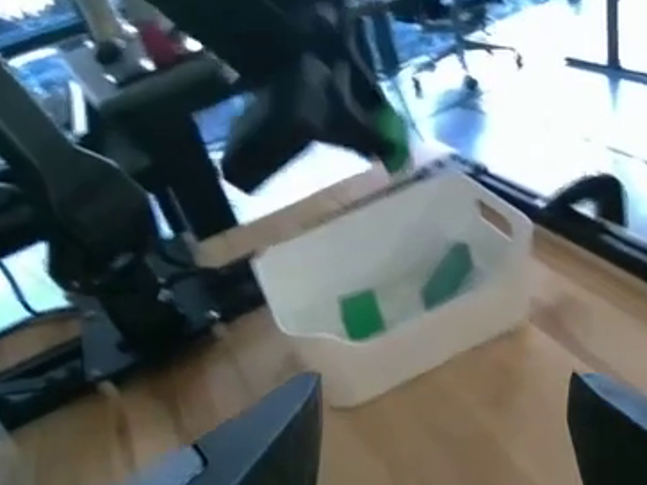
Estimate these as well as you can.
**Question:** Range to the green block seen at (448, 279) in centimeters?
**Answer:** 49.3 centimetres

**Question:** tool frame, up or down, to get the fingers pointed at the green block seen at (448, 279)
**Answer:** down

